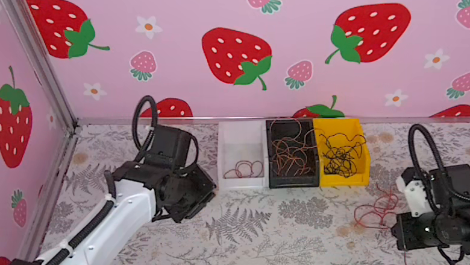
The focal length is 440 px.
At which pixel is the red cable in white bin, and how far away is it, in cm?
(241, 168), 111.1 cm
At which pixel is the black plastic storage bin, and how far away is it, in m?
(291, 145), 1.137 m
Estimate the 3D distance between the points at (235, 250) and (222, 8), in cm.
55.2
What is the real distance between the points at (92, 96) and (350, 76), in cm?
70.3
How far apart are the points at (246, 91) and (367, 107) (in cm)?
35.0
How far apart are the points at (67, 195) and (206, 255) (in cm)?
38.8
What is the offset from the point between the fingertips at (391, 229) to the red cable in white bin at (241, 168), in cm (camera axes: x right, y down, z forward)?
-31.0, -12.0, 22.5
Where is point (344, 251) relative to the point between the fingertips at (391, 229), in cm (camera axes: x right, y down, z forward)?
-7.5, 6.3, 9.7
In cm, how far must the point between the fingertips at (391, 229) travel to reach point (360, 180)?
20.2
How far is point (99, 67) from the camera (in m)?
1.14
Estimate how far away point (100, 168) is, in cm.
113.7
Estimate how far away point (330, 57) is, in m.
1.12
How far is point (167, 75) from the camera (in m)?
1.16
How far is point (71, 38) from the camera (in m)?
1.06
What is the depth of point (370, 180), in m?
1.08
